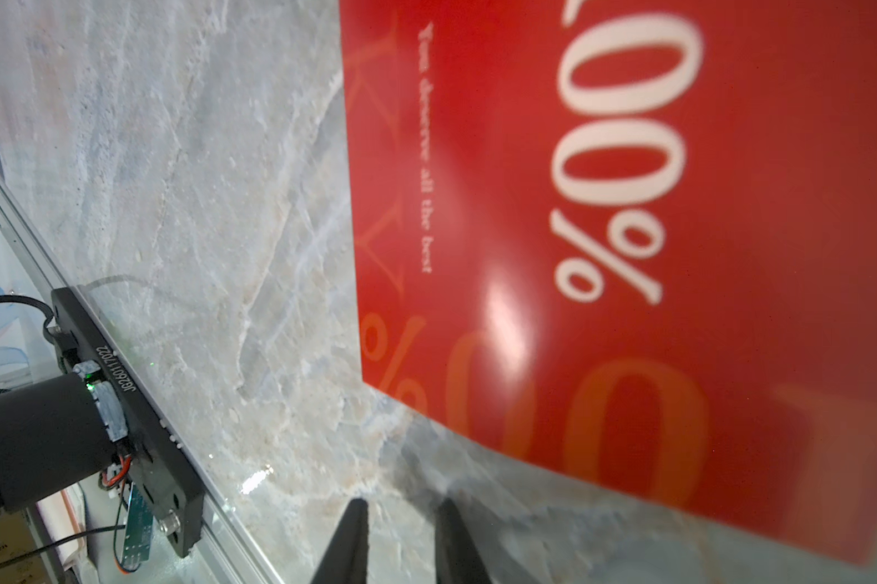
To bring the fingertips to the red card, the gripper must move 3.4 cm to the right, 8.0 cm up and 0.8 cm back.
